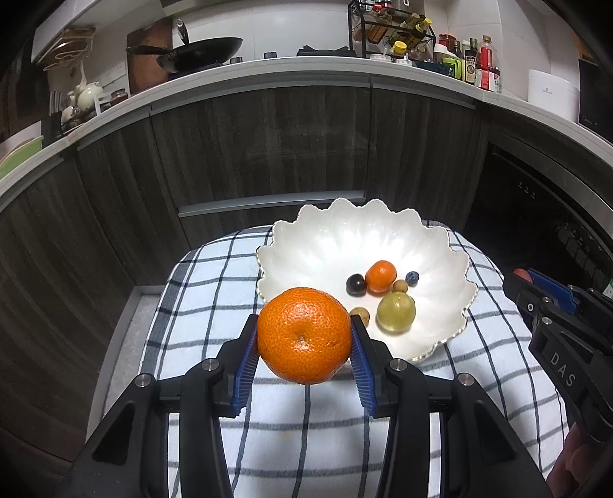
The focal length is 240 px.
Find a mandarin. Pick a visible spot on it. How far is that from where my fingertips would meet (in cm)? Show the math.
Where the fingertips would meet: pixel (303, 322), depth ≈ 13.1 cm
Mandarin: pixel (303, 325), depth ≈ 9.4 cm
Forward = object depth - fingertip depth = 9.4 - 13.1 = -3.7 cm
Right of the fingertips ≈ 0.0 cm
Down from the fingertips ≈ -0.8 cm
Straight-line distance = √(forward² + right² + down²) = √((-3.7)² + 0.0² + (-0.8)²) = 3.8 cm
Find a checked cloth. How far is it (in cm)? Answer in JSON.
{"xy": [297, 441], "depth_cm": 18.0}
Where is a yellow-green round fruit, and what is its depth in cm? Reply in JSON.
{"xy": [397, 308], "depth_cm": 24.3}
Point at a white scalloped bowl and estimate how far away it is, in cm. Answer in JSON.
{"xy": [330, 244], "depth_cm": 37.5}
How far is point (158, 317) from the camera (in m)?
0.28
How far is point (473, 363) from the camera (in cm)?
21.5
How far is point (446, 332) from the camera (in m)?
0.21
